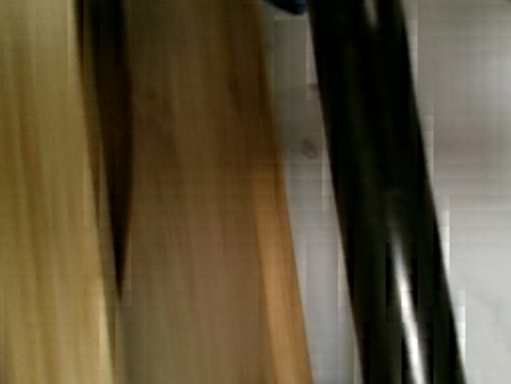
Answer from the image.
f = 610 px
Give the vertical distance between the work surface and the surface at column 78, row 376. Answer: around 13.3 centimeters
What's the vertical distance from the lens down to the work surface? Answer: around 21.7 centimeters
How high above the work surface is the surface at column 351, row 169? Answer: around 8.9 centimeters
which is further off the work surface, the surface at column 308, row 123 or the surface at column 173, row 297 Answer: the surface at column 173, row 297
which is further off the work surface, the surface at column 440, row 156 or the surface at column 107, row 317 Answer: the surface at column 107, row 317
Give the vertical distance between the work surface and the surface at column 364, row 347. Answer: around 8.8 centimeters
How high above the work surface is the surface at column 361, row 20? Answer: around 9.0 centimeters
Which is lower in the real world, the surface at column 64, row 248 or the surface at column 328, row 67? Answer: the surface at column 328, row 67
